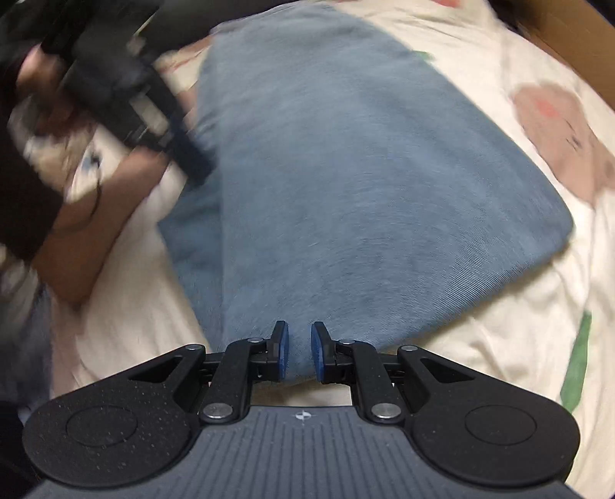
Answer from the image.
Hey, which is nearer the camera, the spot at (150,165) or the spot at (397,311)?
the spot at (397,311)
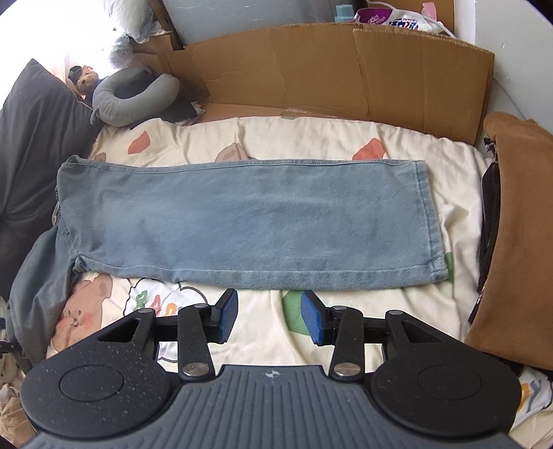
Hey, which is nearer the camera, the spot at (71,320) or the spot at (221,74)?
the spot at (71,320)
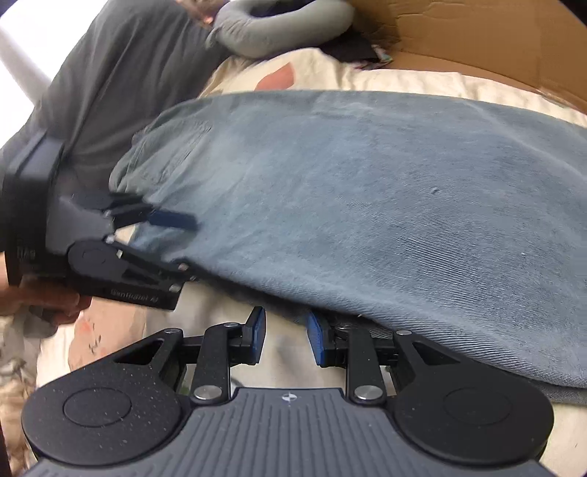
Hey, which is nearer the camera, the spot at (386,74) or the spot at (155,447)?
the spot at (155,447)
